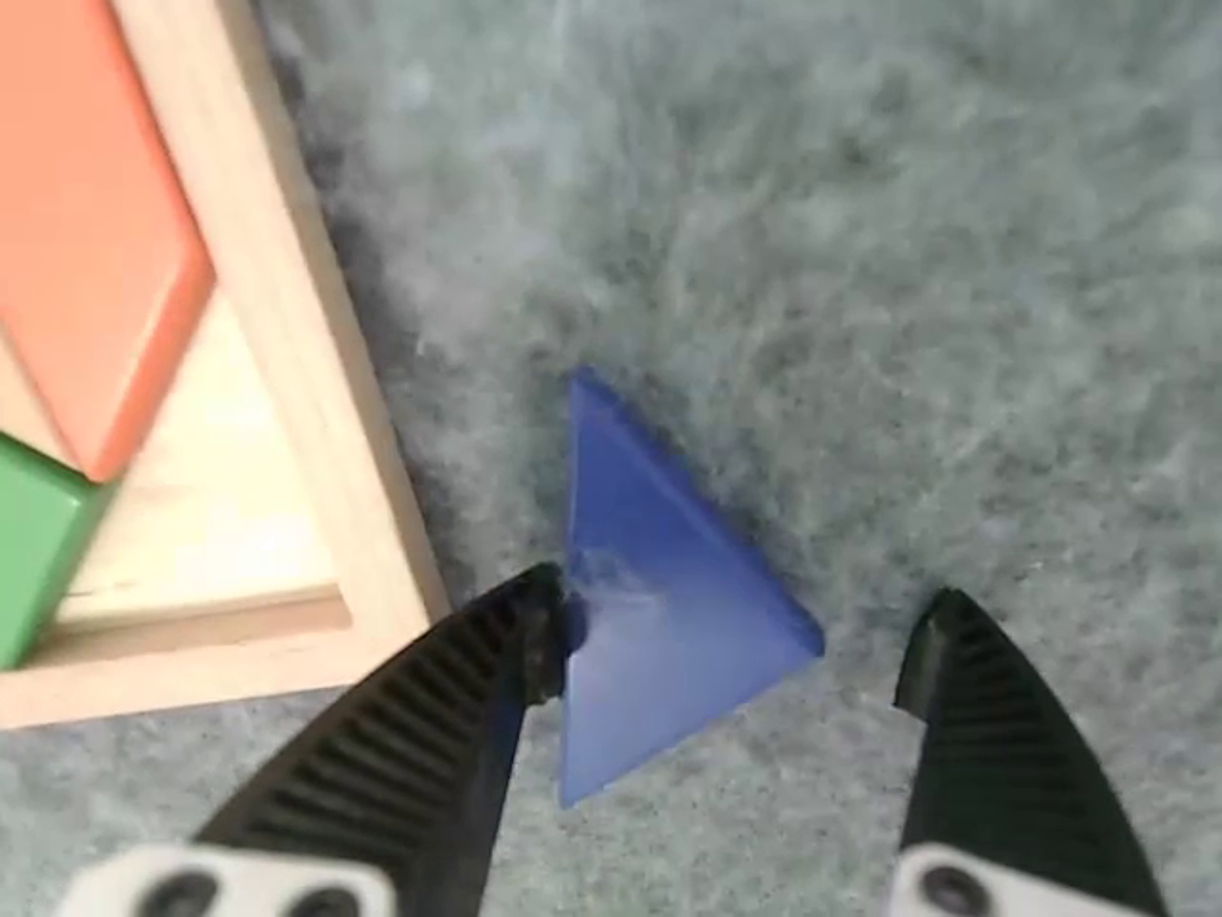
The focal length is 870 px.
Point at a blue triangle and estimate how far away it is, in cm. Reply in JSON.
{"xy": [684, 625], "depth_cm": 12.1}
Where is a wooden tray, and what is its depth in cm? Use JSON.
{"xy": [260, 558], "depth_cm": 12.8}
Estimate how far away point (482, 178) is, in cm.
10.2
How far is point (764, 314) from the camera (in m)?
0.108
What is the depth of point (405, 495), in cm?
12.0
